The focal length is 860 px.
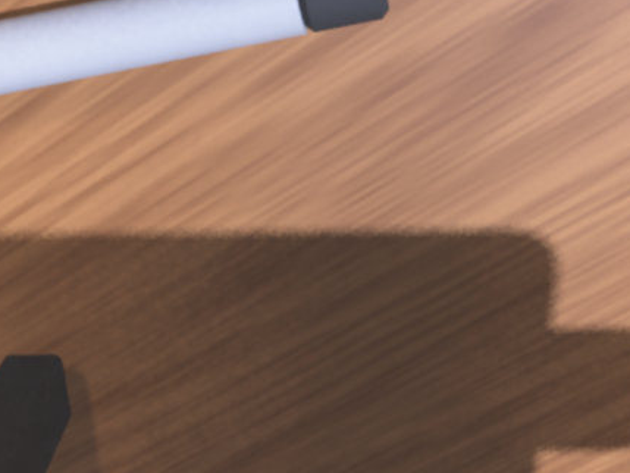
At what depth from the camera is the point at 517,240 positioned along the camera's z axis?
0.12m

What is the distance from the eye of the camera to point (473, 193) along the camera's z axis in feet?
0.39

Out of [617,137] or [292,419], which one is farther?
[292,419]

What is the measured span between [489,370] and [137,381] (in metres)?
0.06

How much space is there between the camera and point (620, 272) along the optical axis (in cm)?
12.4

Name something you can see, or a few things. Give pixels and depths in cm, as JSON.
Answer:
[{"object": "pen", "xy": [131, 31], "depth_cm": 10.1}]

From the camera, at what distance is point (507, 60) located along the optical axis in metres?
0.11

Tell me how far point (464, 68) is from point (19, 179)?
0.206ft

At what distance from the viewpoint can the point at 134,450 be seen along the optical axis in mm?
141

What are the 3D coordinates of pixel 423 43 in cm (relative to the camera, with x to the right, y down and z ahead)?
(1.4, -2.5, 10.9)

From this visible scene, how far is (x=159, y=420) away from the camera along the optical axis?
0.14 metres

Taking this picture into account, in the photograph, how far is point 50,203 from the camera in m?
0.12

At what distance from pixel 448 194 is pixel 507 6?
0.089ft

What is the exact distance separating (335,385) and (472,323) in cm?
2.3

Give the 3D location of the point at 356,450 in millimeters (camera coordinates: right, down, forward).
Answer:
(7, 35, 140)

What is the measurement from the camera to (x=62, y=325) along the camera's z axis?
0.13 m
